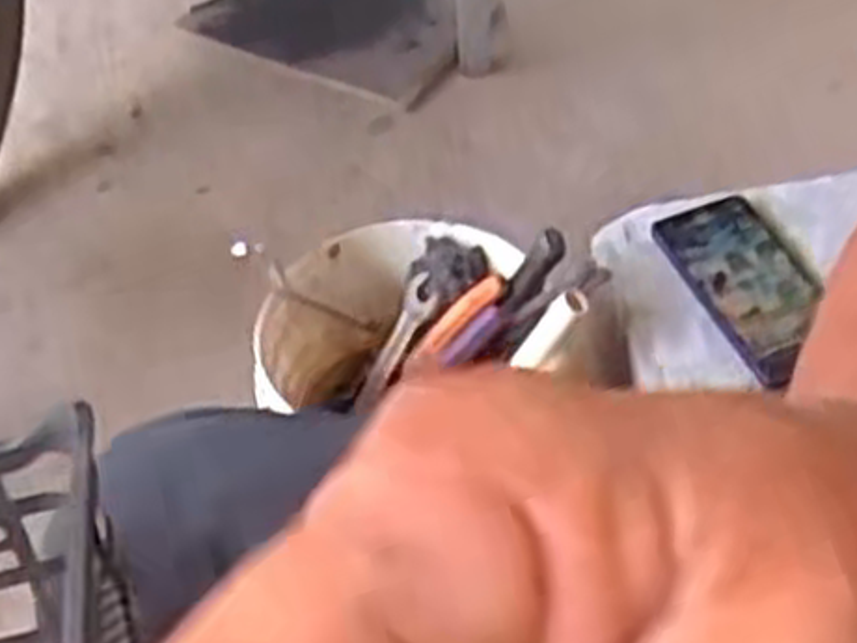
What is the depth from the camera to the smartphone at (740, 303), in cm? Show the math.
Edges: (664, 216), (788, 385)
True size across the view ≈ 14.5 cm
Apparent size = sqrt((788 - 664)^2 + (385 - 216)^2) = 210 px
Focal length ≈ 1420 px
Distance from the camera = focal length * true size / apparent size = 1420 * 14.5 / 210 = 98.0 cm
